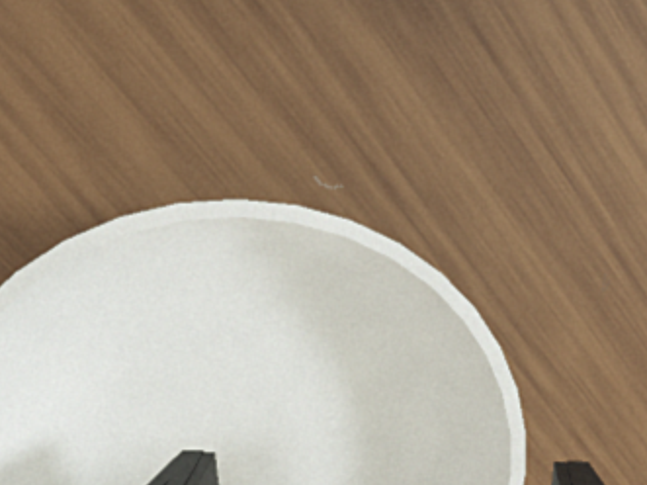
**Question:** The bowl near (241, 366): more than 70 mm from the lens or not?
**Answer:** yes

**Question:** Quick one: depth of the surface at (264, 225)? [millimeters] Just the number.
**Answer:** 122

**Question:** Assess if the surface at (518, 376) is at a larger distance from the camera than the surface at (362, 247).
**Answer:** yes

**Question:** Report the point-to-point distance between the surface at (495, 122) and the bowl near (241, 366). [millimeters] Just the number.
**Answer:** 77

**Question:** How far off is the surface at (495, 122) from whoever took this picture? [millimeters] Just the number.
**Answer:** 138

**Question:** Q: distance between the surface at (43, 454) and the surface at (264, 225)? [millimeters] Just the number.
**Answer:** 70

